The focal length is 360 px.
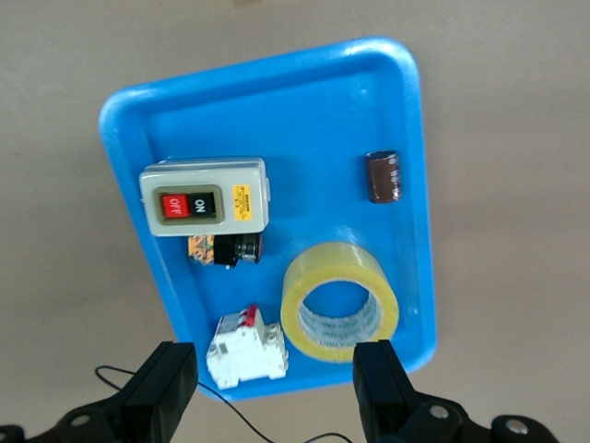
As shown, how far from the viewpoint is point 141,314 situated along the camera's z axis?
38.9 cm

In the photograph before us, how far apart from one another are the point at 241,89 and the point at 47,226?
23.6 cm

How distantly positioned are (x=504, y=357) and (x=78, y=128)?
0.516 metres

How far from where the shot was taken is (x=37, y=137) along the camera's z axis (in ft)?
1.047

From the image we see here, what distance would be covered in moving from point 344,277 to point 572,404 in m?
0.380

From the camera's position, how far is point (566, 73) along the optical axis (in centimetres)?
30.9

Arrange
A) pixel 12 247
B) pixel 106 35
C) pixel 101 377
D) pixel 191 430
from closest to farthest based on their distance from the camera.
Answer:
pixel 106 35
pixel 12 247
pixel 101 377
pixel 191 430

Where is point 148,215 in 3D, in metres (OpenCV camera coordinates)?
(-0.121, -0.008, 0.290)

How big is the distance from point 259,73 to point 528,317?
1.273ft

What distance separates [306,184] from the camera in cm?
33.9

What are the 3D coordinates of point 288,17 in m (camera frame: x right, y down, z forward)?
(-0.008, -0.169, 0.290)

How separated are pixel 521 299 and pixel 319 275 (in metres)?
0.243

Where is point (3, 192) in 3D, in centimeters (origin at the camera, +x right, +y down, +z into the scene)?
(-28.0, -3.1, 33.6)

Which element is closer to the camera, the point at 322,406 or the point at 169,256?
the point at 169,256

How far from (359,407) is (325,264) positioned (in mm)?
199

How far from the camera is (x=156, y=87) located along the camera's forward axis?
281 mm

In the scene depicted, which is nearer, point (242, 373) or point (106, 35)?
point (106, 35)

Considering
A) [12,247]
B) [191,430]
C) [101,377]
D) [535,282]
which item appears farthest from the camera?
[191,430]

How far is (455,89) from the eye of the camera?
1.024 feet

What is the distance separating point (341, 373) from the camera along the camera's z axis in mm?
390

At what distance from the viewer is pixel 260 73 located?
0.282 metres

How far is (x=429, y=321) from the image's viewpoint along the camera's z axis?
36.6 cm

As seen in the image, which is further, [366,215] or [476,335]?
[476,335]
